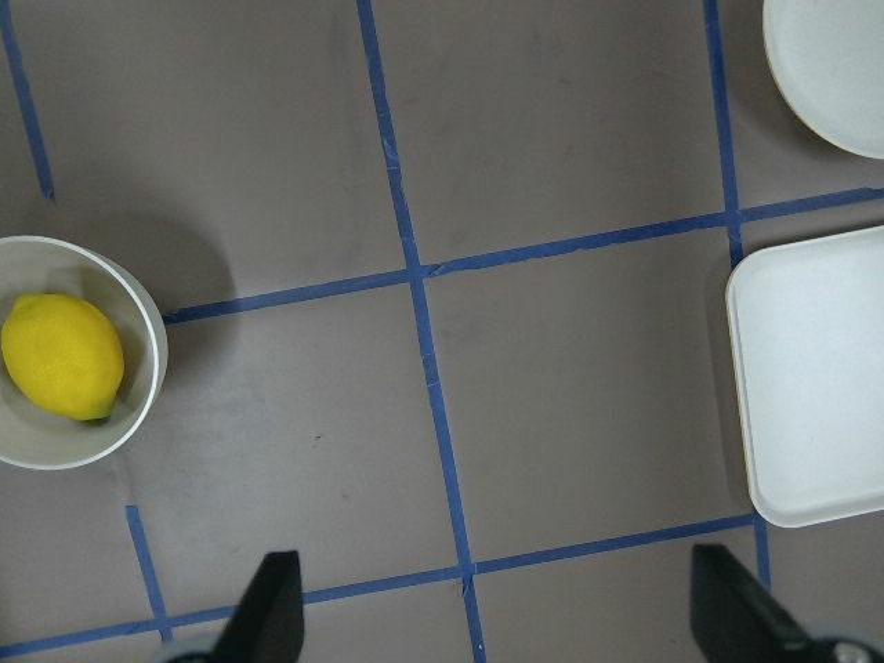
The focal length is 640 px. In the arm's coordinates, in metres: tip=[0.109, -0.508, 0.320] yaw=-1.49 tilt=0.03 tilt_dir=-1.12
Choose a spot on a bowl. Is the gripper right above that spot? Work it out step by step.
Bowl: at (142, 361)
Spot straight below the gripper: (450, 365)
Error right in the picture ~ -0.225 m
Error up in the picture ~ 0.011 m
Picture right, in the arm's axes = (cos(yaw), sin(yaw)) = (cos(-1.49), sin(-1.49)) = (0.081, -0.997)
Picture up, in the arm's axes = (-sin(yaw), cos(yaw)) = (0.997, 0.081)
Move = error right * picture right + error up * picture up = -0.225 * (0.081, -0.997) + 0.011 * (0.997, 0.081) = (-0.007, 0.225) m
Target = tip + move = (0.109, -0.508) + (-0.007, 0.225) = (0.102, -0.283) m
Length of the move = sqrt((-0.007)**2 + 0.225**2) = 0.225 m
Lined up (within 0.02 m)? 0.225 >= 0.02, so no
